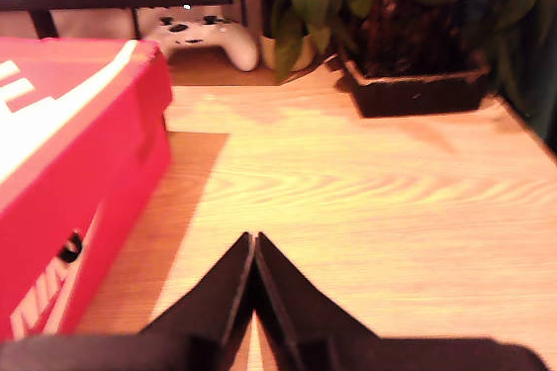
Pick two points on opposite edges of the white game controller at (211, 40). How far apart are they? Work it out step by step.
Actual span ≈ 13.8 cm
Endpoints: (154, 30), (257, 48)
Span in pixels = √((257 - 154)² + (48 - 30)²) = 105 px
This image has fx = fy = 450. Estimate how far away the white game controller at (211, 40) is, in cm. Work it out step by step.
Distance = focal length × actual span / span in pixels = 450 × 13.8 / 105 = 59.1 cm
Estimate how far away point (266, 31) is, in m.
0.55
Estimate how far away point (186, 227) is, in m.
0.34
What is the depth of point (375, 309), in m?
0.27
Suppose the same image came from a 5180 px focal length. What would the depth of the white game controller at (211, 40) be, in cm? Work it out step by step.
Distance = focal length × actual span / span in pixels = 5180 × 13.8 / 105 = 680.8 cm
